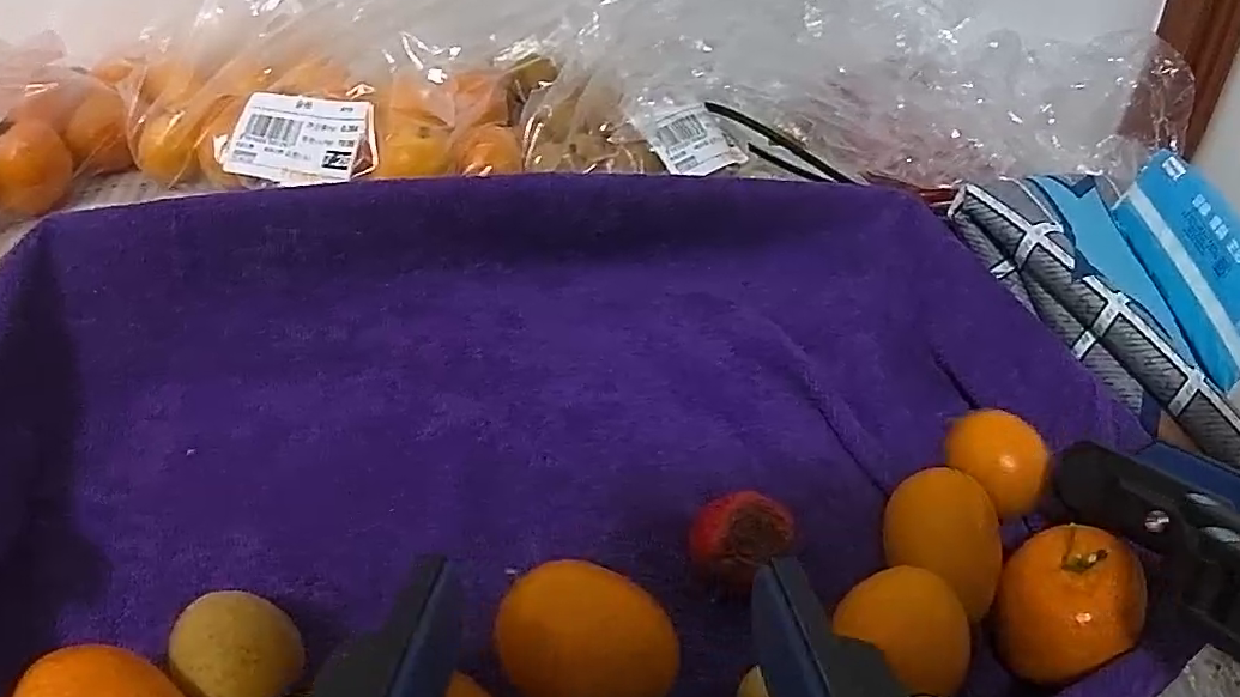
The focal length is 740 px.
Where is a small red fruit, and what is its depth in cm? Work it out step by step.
Pixel: (743, 540)
Edges: (699, 569), (777, 500)
Size in the image = √((777 − 699)² + (569 − 500)²) = 104 px
True size ≈ 2.3 cm
Distance from the camera = focal length × true size ÷ size in the image = 740 × 2.3 ÷ 104 = 16.4 cm
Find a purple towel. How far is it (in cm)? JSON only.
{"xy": [427, 393], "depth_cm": 19.9}
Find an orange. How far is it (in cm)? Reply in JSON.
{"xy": [585, 656], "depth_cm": 12.6}
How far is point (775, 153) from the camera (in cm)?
30.0
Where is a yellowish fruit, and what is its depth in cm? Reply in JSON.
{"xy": [231, 650], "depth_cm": 11.4}
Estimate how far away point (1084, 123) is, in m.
0.409
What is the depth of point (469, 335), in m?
0.219
